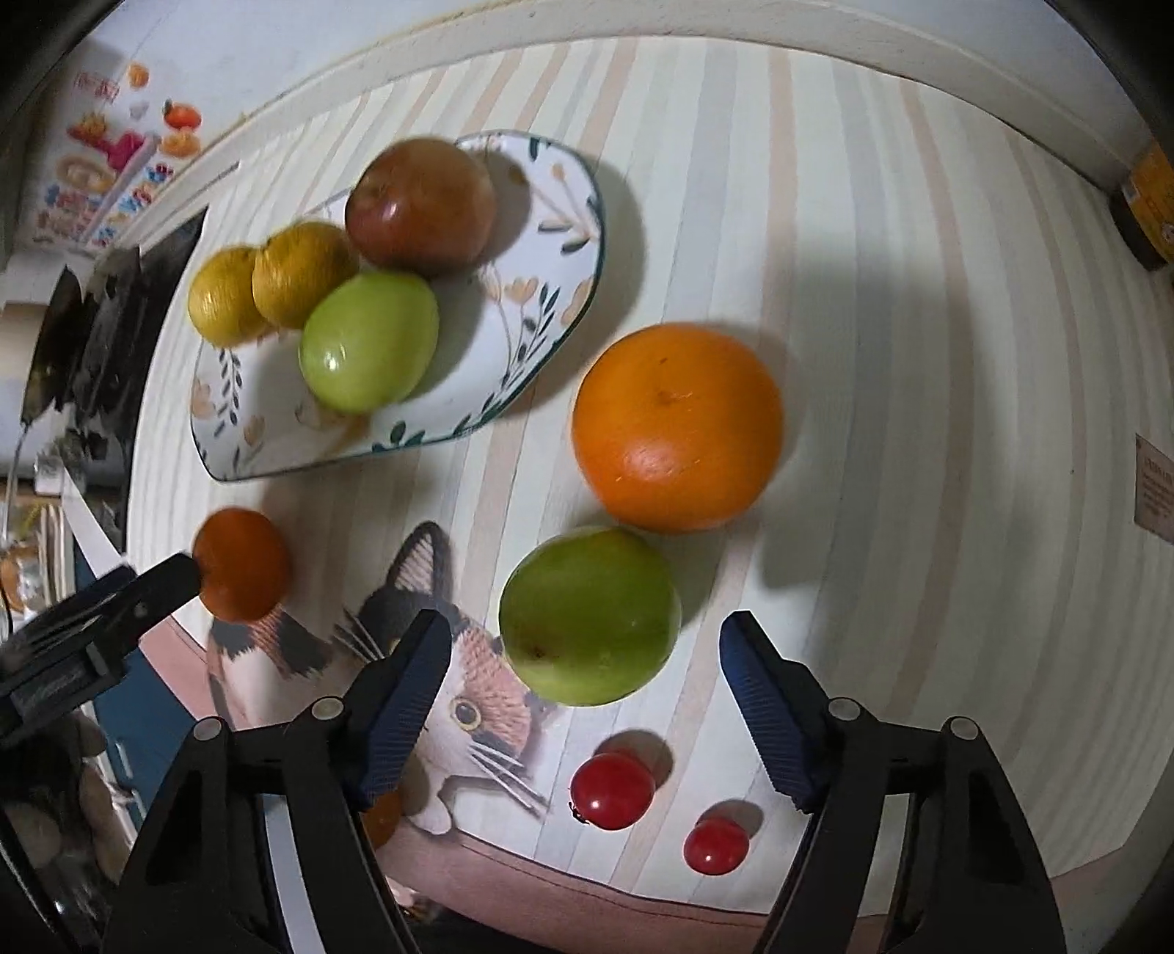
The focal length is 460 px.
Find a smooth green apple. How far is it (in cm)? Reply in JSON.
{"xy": [589, 616], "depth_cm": 11.0}
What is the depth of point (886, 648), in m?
0.14
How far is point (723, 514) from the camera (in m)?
0.12
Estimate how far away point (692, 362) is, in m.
0.11
